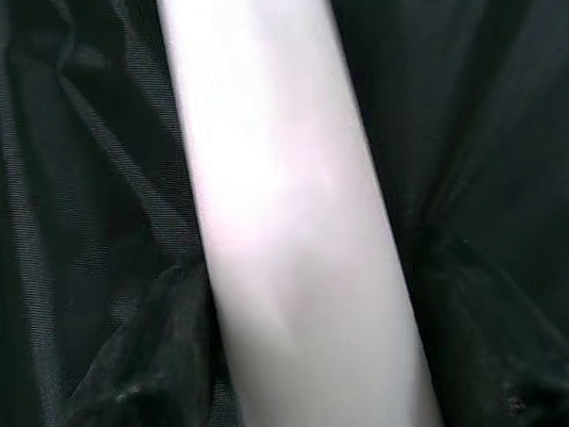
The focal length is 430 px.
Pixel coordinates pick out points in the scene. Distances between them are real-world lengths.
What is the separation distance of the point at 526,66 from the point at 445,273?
0.052 metres

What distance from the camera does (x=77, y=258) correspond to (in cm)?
9.8

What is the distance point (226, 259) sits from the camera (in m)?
0.075

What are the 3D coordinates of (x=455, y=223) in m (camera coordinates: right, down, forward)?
(0.038, 0.002, 0.095)

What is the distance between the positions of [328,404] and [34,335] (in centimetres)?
7.1

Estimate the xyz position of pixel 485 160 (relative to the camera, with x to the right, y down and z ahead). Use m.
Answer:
(0.044, -0.012, 0.094)

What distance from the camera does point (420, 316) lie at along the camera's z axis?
0.081m

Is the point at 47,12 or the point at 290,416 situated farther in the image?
the point at 47,12

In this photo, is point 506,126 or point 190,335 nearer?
point 190,335

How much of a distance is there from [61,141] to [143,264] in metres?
0.036

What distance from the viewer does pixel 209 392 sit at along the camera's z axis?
0.241ft

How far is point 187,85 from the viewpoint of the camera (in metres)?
0.082

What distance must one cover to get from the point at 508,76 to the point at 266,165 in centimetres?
5.9

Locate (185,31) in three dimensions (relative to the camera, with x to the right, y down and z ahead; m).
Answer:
(-0.019, -0.035, 0.082)

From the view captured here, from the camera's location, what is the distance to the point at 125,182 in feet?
0.326

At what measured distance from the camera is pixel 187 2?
82 mm

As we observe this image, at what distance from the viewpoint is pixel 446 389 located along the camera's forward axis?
0.070 metres

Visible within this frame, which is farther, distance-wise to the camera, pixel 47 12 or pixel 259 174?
pixel 47 12

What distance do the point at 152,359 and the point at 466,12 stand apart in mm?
92

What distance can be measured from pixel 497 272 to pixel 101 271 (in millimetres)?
82

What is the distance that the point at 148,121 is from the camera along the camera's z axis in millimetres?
100
